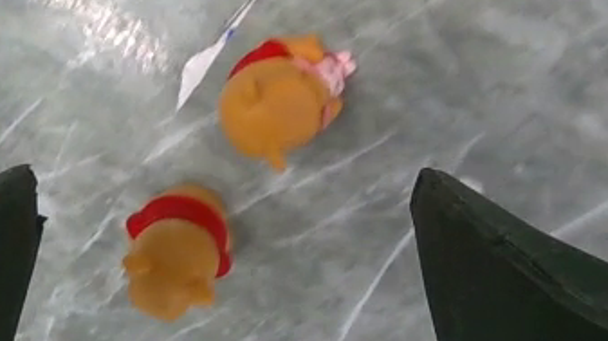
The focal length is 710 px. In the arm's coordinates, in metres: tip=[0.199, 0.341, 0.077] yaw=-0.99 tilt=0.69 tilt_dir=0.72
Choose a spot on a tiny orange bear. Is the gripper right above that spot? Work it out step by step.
Tiny orange bear: pixel (177, 257)
Going straight down, the gripper lands at: (240, 157)
Offset right in the picture ≈ -0.016 m
Offset up in the picture ≈ -0.026 m
Picture right, in the arm's axes = (cos(yaw), sin(yaw)) = (cos(-0.99), sin(-0.99)) = (0.549, -0.836)
Picture up, in the arm's axes = (-sin(yaw), cos(yaw)) = (0.836, 0.549)
Move = offset right × picture right + offset up × picture up = -0.016 × (0.549, -0.836) + (-0.026) × (0.836, 0.549) = (-0.031, -0.001) m
Goal = tip + move = (0.199, 0.341) + (-0.031, -0.001) = (0.168, 0.340) m
Length of the move = √((-0.031)² + (-0.001)²) = 0.031 m
Lined up (within 0.02 m)? 0.031 ≥ 0.02, so no
